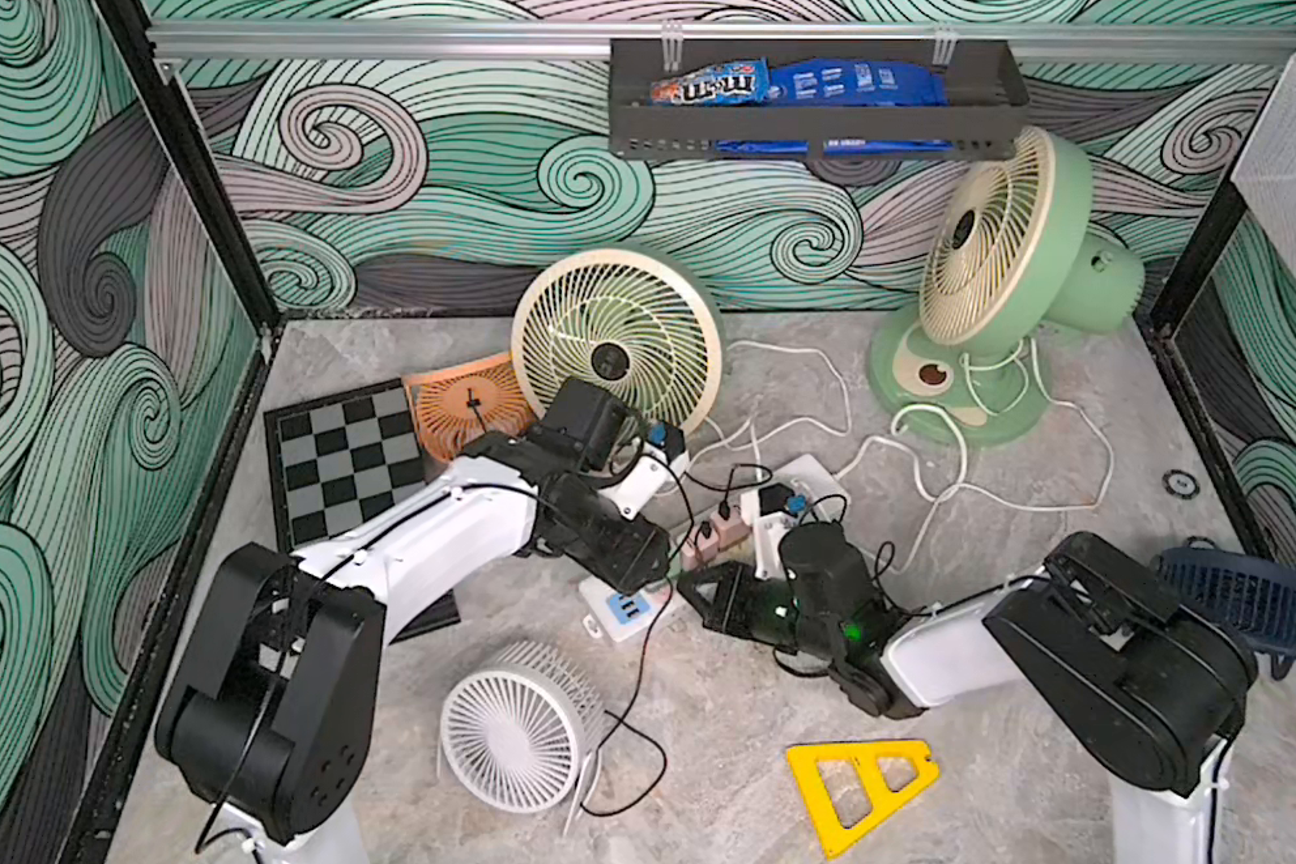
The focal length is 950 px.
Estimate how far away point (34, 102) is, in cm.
84.3
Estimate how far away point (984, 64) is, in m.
0.970
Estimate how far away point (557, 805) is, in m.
0.786
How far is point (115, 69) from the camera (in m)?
0.964
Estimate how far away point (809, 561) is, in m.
0.763
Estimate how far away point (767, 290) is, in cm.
124.7
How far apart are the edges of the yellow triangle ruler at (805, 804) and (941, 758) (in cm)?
13.2
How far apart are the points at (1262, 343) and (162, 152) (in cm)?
125.1
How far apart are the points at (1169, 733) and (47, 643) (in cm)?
89.3
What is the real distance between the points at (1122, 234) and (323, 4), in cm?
96.3
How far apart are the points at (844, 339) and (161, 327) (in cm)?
79.9
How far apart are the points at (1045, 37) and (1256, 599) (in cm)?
57.4
